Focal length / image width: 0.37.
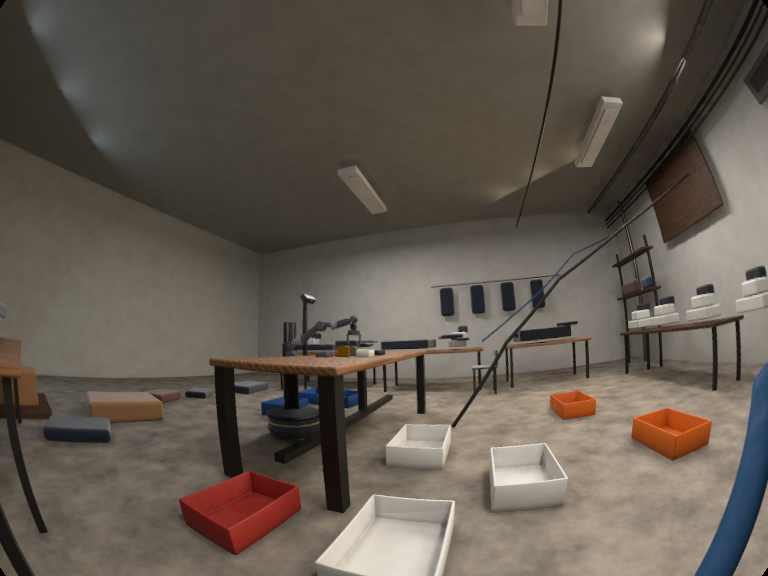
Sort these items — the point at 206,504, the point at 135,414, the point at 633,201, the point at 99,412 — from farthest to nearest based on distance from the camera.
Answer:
the point at 633,201
the point at 135,414
the point at 99,412
the point at 206,504

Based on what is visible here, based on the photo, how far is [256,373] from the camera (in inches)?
330.51

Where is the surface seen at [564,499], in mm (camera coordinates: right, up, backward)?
(939, -1101, -990)

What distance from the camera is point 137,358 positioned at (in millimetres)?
4800

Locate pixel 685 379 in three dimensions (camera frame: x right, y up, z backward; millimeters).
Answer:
(4247, -1289, -2258)

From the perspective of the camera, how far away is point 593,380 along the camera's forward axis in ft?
12.967

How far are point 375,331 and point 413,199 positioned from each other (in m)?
3.716

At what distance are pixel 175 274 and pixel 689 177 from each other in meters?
11.414

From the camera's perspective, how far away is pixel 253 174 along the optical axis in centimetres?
495.2

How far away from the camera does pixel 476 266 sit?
7364mm

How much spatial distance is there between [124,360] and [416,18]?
8.051 metres

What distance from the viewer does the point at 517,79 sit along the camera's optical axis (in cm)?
283.9

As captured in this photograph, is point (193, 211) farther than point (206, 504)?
Yes

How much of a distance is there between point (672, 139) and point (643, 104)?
1313mm

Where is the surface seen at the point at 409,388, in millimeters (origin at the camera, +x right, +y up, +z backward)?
(531, -2091, -5698)

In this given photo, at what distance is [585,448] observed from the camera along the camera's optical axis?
1582 millimetres

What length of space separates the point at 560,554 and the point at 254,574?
4.003ft

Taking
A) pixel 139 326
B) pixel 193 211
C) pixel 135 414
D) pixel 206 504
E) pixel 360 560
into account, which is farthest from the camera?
pixel 193 211

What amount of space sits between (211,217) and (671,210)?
1055.2cm

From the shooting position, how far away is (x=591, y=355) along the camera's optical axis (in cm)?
595.5

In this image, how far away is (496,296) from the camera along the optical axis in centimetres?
706.2

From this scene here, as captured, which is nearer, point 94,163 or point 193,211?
point 94,163

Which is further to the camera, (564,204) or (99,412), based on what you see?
(564,204)
